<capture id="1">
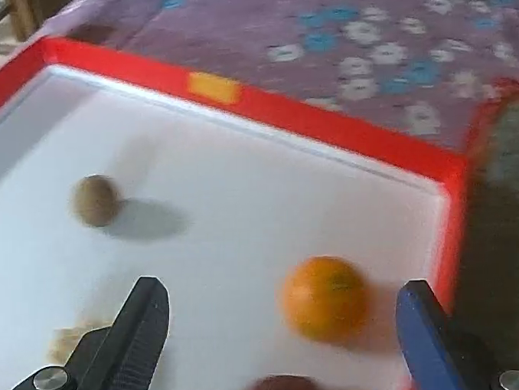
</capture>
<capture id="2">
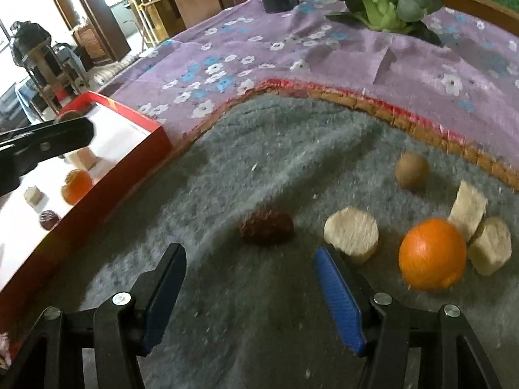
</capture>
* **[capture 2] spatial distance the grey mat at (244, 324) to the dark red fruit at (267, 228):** 51mm
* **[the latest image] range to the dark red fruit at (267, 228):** 128mm
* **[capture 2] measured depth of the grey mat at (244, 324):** 112mm
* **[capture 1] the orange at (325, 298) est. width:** 34mm
